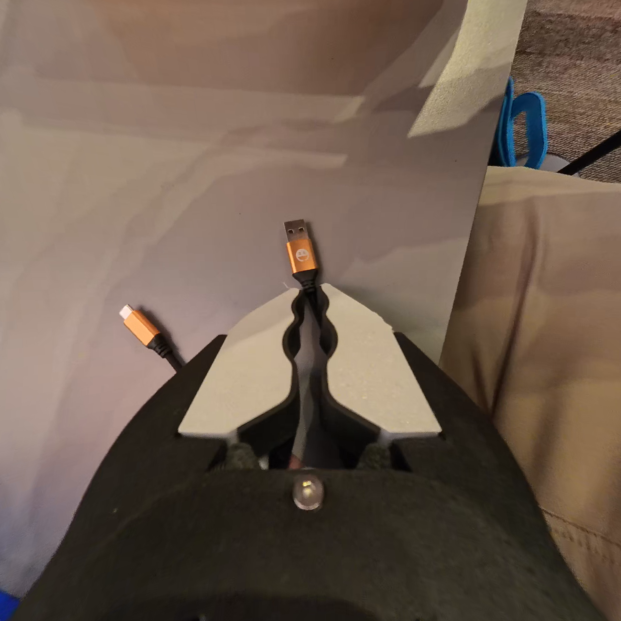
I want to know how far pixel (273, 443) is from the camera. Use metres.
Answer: That's 0.073 m.
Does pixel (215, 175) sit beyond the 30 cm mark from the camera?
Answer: No.
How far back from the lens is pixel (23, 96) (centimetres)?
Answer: It's about 18.3 cm away.
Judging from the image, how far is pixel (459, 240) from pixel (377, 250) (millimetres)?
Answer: ~42 mm
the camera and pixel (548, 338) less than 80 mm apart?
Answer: No.
